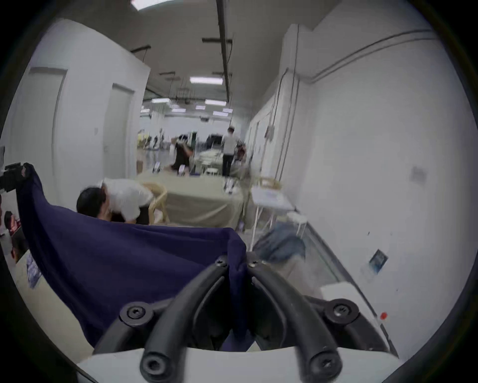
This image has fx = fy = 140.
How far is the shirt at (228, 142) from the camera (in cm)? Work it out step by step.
True size ≈ 72.3 cm
Endpoints: (225, 154), (232, 134)
Size in the image = √((232 - 225)² + (154 - 134)²) = 21 px
Depth = focal length · true size / size in the image = 140 · 72.3 / 21 = 482.0 cm
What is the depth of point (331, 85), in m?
1.780
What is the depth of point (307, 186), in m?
2.640
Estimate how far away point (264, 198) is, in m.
1.537
